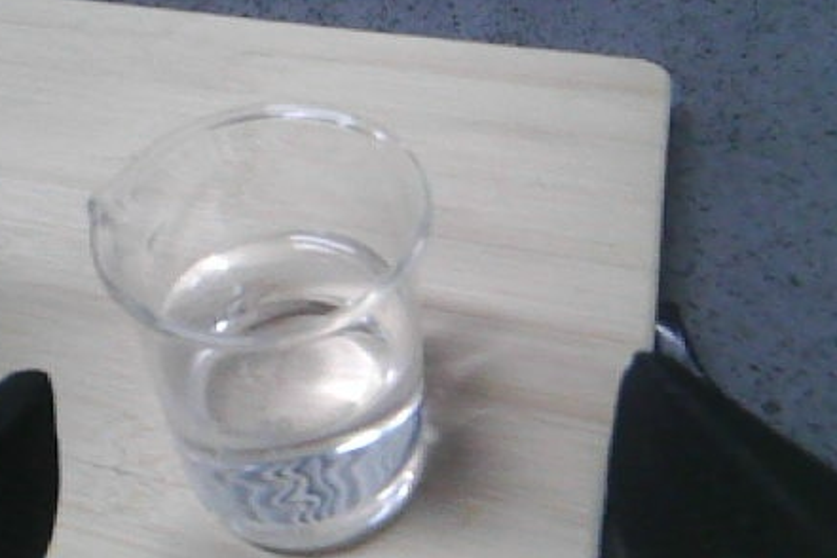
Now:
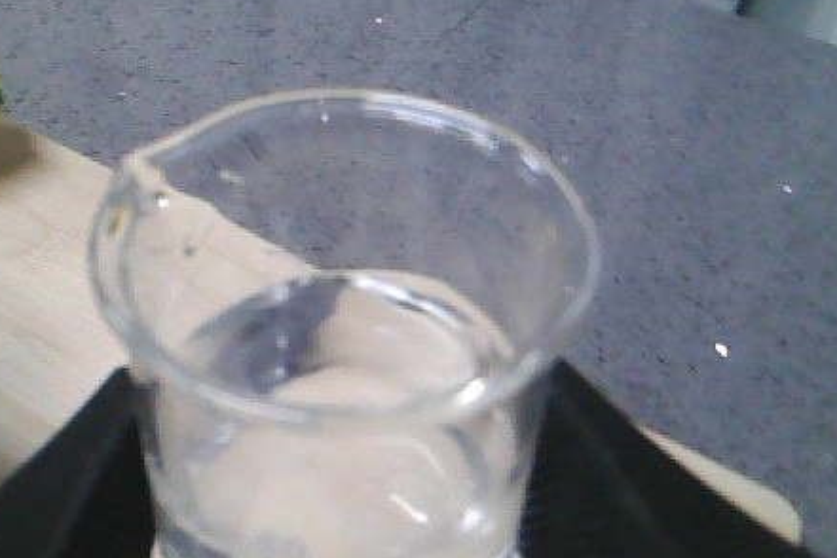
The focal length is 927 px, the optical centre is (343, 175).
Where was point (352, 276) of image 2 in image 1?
moved
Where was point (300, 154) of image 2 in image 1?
moved
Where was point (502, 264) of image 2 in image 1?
moved
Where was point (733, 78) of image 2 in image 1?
out of view
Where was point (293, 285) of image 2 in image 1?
moved
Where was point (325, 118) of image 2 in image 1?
moved
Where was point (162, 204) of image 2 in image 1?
moved
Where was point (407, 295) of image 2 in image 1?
moved
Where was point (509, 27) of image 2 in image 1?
out of view
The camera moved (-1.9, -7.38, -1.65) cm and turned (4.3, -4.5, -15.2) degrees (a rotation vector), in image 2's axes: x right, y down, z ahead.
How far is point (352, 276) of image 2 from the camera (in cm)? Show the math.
Same point in image 1: it moved, so can't triangulate
Depth ≈ 13.2 cm
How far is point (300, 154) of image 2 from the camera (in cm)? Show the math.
Same point in image 1: it moved, so can't triangulate
Depth ≈ 11.3 cm
